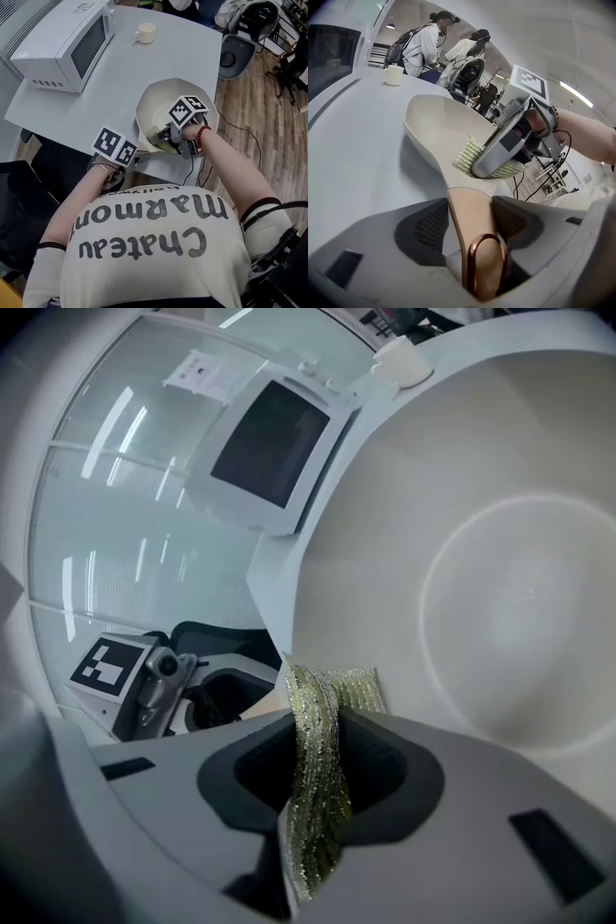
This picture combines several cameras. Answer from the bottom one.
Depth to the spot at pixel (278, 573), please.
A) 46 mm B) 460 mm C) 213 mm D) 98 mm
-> B) 460 mm
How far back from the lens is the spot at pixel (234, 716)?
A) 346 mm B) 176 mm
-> B) 176 mm
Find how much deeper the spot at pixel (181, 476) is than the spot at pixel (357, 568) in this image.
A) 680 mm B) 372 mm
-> A) 680 mm
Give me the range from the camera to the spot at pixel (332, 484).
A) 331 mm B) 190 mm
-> A) 331 mm
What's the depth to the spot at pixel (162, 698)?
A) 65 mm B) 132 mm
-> B) 132 mm
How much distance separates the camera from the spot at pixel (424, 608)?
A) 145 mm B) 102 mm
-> A) 145 mm
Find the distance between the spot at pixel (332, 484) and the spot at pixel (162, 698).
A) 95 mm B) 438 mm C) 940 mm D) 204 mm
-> B) 438 mm
